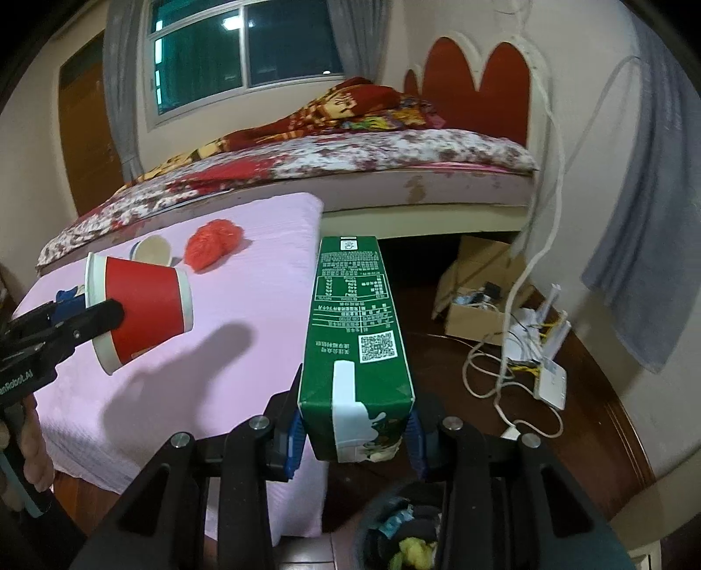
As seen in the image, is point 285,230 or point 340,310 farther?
point 285,230

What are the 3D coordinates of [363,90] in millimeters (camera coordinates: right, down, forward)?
(57, -1172, 1142)

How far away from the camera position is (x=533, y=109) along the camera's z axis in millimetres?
541

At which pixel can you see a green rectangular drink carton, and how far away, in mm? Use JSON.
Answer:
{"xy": [357, 325], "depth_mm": 109}

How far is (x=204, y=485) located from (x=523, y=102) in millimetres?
1069

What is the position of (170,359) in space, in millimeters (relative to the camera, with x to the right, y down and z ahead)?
(-180, 56, 216)

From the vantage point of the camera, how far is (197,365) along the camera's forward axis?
210 millimetres

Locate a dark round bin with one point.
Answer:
[403,531]

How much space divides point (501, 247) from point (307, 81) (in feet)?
5.944

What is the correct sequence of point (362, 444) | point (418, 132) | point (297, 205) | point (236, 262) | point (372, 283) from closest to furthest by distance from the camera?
point (362, 444) < point (372, 283) < point (236, 262) < point (297, 205) < point (418, 132)

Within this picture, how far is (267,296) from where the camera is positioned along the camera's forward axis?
27.9 centimetres

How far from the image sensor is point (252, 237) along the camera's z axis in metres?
0.406

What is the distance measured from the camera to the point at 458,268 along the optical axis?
916mm

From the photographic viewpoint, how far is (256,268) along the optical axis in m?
0.329

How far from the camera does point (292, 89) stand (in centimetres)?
149.3

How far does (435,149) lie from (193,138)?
75.93 inches

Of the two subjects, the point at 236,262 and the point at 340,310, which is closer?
the point at 340,310

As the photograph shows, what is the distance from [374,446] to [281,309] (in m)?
0.189

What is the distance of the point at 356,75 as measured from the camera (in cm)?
143.6
